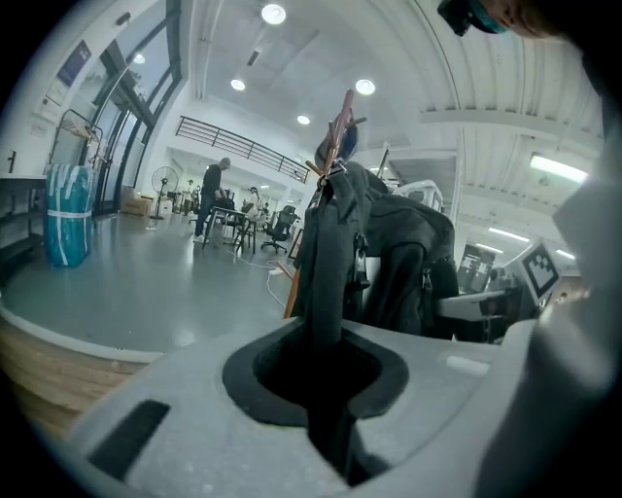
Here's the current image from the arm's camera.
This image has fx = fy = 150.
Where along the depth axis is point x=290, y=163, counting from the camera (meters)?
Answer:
6.16 m
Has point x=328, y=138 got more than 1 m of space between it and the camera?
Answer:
no
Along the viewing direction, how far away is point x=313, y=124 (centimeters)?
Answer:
513 cm
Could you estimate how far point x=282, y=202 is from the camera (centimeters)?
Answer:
648 cm
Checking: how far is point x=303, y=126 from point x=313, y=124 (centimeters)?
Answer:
49 cm
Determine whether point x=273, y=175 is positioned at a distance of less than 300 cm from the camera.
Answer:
no
